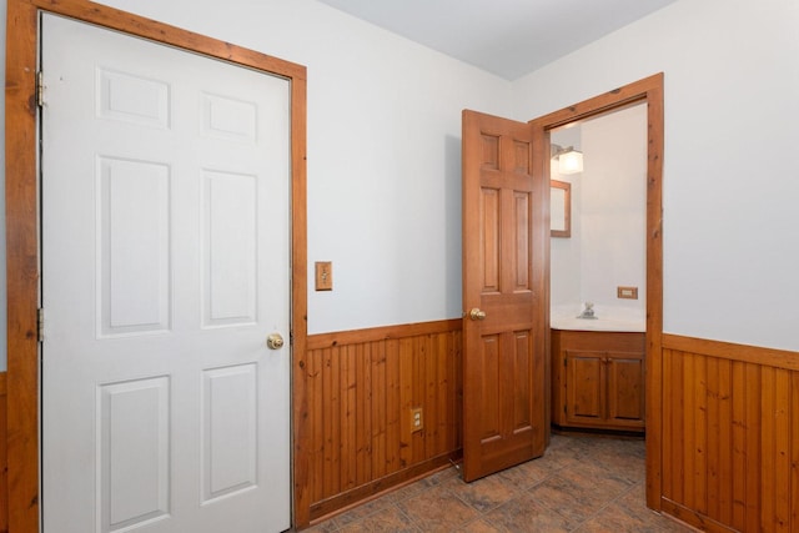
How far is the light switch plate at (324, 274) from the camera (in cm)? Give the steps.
Edges: (323, 261), (324, 291)
Physical size: about 14.9 cm
Size in the image = sqrt((324 - 323)^2 + (291 - 261)^2) = 30 px
Focal length: about 380 px
Distance = focal length * physical size / size in the image = 380 * 14.9 / 30 = 188.7 cm
